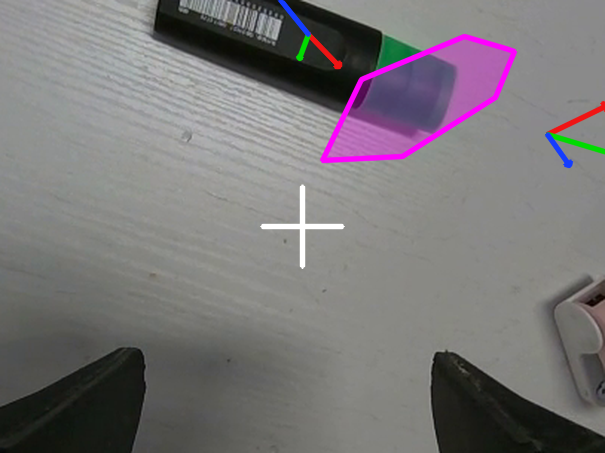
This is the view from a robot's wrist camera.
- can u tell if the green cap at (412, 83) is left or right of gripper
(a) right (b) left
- a
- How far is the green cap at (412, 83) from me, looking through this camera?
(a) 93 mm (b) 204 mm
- b
